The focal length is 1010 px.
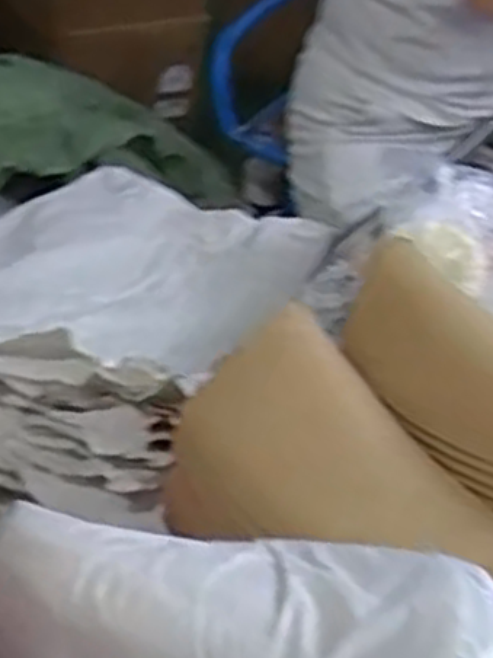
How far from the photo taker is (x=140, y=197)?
0.99 meters

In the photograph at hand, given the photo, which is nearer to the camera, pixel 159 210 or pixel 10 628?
pixel 10 628

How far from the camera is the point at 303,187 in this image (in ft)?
4.08

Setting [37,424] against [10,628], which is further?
[37,424]

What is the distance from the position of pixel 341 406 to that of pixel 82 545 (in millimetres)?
179

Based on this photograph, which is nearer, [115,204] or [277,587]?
[277,587]

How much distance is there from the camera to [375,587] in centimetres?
37.7

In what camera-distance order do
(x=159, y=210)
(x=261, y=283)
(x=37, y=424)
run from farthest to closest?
1. (x=159, y=210)
2. (x=261, y=283)
3. (x=37, y=424)

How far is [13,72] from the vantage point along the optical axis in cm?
154.2

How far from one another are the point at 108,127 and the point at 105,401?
0.83 m

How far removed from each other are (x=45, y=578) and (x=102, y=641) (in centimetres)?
3.3

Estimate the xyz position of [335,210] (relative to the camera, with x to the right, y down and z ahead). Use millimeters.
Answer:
(103, -138, 1177)

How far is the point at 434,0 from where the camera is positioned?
1.09 meters

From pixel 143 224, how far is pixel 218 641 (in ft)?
2.05

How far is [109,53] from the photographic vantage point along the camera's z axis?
209.7cm

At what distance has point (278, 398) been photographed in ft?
1.75

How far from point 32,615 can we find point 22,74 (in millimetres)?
1270

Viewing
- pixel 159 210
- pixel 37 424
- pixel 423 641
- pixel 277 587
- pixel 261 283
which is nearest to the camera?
pixel 423 641

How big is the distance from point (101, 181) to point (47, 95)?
564 millimetres

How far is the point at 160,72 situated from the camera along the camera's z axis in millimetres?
2049

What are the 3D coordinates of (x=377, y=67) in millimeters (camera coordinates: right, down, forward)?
(151, -301, 1171)

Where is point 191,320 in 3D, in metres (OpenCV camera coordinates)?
(-0.047, -0.006, 0.862)

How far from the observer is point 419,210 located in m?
0.76
